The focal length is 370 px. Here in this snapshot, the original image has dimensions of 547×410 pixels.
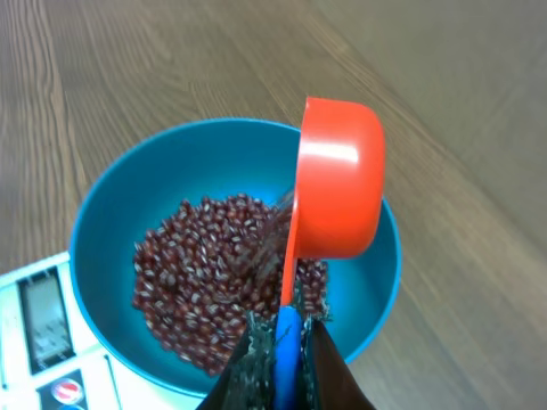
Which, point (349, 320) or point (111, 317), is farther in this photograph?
point (349, 320)

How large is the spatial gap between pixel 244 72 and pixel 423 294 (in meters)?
0.327

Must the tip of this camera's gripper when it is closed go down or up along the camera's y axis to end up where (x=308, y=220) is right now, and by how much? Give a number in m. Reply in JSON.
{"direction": "up", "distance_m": 0.029}

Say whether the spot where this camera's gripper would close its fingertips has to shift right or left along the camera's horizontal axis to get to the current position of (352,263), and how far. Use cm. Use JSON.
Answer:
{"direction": "right", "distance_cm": 4.6}

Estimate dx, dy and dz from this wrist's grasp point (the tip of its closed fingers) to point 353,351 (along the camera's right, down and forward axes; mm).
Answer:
(29, 29, 63)

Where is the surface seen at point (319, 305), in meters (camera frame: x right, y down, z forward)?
(0.029, 0.063, 0.231)

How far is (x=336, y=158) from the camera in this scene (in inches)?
4.63

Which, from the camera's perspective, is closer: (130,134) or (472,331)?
(472,331)

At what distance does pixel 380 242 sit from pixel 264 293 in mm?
75

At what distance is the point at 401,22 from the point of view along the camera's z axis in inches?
17.24

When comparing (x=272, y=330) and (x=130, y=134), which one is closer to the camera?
(x=272, y=330)

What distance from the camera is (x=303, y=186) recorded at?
0.118 metres

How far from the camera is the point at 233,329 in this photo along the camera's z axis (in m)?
0.211

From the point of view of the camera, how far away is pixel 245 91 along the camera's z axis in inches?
17.07

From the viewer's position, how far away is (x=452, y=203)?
0.365 m

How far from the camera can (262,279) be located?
0.741 feet

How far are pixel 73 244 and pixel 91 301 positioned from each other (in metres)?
0.028

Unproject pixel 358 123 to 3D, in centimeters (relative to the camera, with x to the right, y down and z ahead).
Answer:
(2.9, -2.7, 12.3)

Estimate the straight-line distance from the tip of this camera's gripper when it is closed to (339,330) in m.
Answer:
0.128

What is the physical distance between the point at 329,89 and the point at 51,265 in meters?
0.351

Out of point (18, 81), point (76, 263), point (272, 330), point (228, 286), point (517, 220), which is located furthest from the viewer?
point (18, 81)

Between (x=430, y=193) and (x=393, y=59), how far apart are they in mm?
200

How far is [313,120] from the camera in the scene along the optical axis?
12.4 centimetres

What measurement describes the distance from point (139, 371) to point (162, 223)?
0.115 meters

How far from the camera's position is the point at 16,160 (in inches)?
13.16

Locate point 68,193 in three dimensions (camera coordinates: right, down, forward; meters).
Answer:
(-0.170, -0.010, 0.319)

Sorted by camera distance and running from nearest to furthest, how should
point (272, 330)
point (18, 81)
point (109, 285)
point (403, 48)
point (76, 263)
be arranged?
point (272, 330)
point (76, 263)
point (109, 285)
point (18, 81)
point (403, 48)
